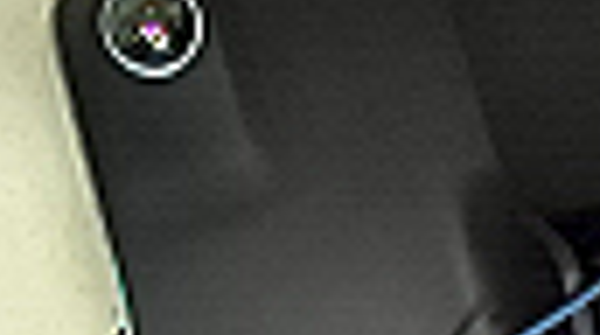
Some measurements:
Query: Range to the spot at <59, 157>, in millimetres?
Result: Around 615 millimetres.
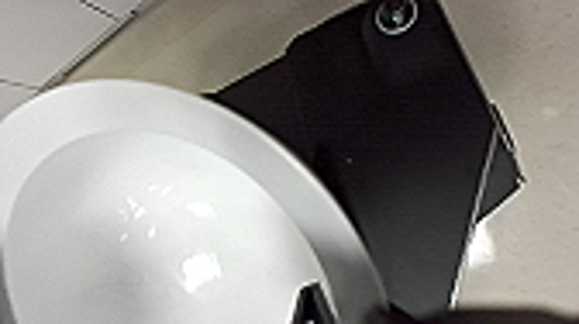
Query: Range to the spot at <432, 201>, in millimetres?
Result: Around 369 millimetres.
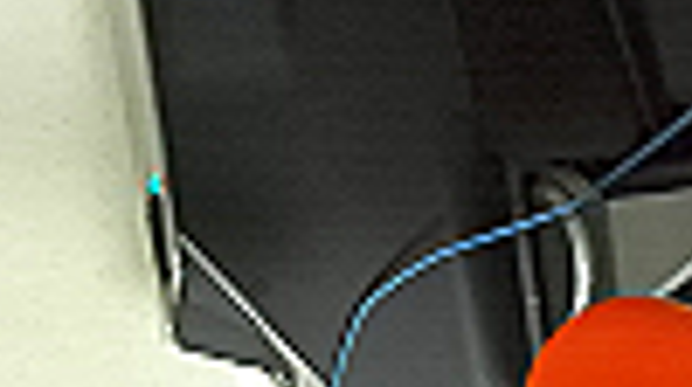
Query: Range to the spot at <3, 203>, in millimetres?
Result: Around 690 millimetres.
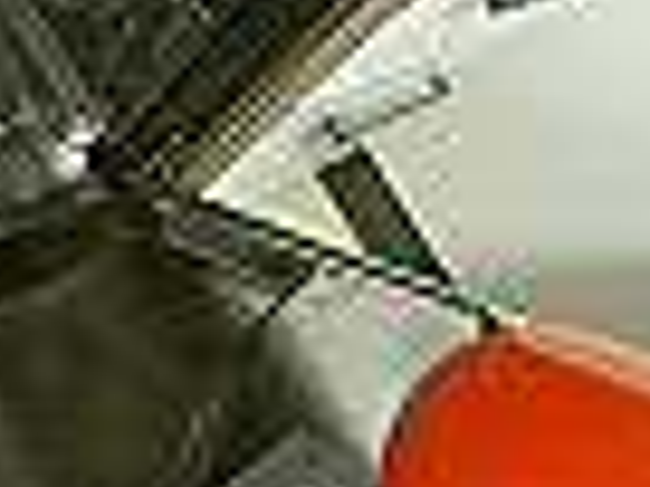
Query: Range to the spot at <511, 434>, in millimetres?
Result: Around 137 millimetres.
